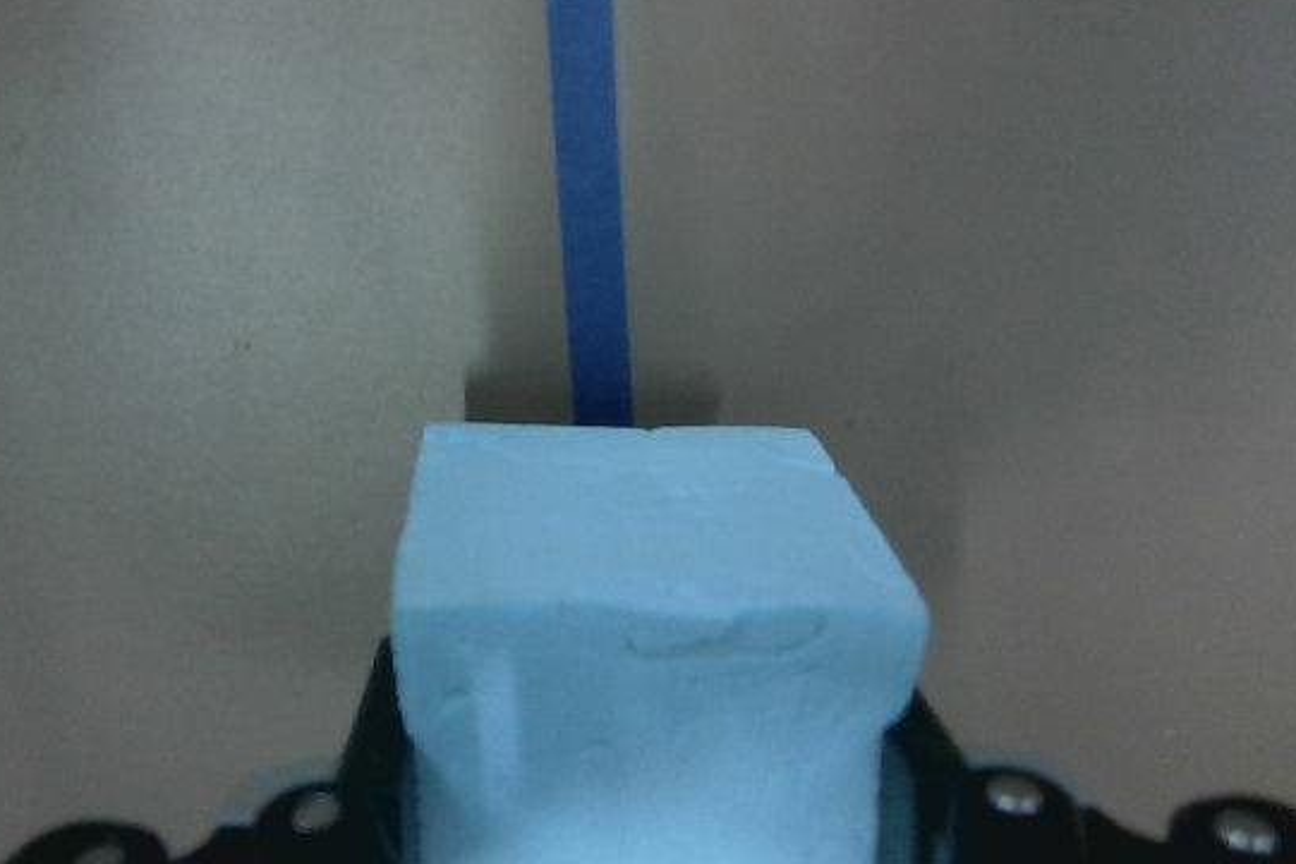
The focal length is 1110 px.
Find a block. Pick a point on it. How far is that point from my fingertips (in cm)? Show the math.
Where the fingertips would meet: pixel (628, 690), depth: about 16.0 cm
Block: pixel (662, 630), depth: about 13.0 cm
Forward = object depth - fingertip depth = 13.0 - 16.0 = -3.0 cm
Right of the fingertips: about 0.2 cm
Down from the fingertips: about -1.8 cm
Total distance = sqrt(forward^2 + right^2 + down^2) = sqrt((-3.0)^2 + 0.2^2 + (-1.8)^2) = 3.5 cm
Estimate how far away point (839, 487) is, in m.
0.165
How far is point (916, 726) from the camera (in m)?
0.127
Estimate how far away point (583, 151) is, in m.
0.176
